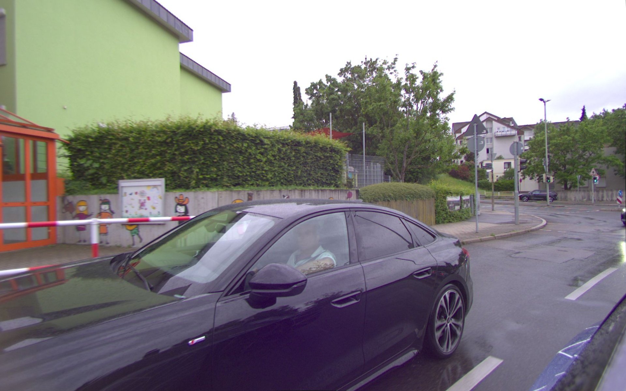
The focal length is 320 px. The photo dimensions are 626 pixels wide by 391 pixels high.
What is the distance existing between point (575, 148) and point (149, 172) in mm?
59426

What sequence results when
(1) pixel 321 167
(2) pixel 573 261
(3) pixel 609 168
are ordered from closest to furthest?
(2) pixel 573 261 → (1) pixel 321 167 → (3) pixel 609 168

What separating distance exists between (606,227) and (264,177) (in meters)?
15.0

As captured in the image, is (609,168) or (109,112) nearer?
(109,112)

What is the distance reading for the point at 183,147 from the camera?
331 inches

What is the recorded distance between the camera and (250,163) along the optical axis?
9.27m

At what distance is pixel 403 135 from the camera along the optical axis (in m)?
23.7

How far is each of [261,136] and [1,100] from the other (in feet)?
31.6

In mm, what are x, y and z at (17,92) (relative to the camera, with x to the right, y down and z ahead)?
(-10010, -3276, 11117)

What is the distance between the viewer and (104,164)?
8.99 m

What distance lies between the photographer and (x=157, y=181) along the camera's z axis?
25.8 ft

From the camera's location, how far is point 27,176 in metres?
8.92

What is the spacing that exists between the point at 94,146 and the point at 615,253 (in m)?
14.1

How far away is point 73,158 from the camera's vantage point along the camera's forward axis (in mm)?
9579

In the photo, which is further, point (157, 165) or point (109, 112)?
point (109, 112)

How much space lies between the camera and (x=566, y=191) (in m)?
45.0

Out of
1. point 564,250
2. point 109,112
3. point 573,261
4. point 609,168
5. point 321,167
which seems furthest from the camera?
point 609,168

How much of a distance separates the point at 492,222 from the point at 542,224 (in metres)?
1.91

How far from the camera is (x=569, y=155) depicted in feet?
145

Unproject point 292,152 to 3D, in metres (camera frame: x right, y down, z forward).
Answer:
(-0.52, -1.22, 10.29)

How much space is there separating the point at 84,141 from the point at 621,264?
44.5ft

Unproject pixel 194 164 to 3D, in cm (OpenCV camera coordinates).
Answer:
(-297, -69, 844)
